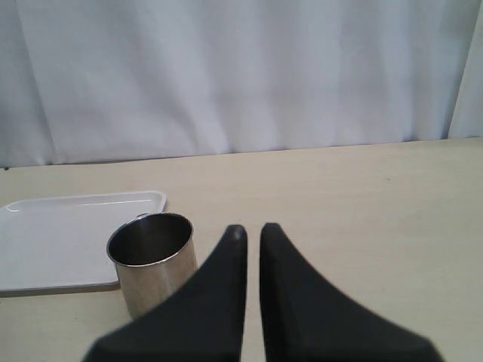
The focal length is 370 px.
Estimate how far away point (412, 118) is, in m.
0.683
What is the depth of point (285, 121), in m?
0.690
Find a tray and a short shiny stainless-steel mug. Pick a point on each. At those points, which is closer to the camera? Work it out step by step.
Tray: at (54, 237), depth ≈ 51.6 cm
Short shiny stainless-steel mug: at (152, 249), depth ≈ 40.9 cm
Comparison: 40.9 < 51.6
Answer: short shiny stainless-steel mug
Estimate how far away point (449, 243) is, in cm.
43.4
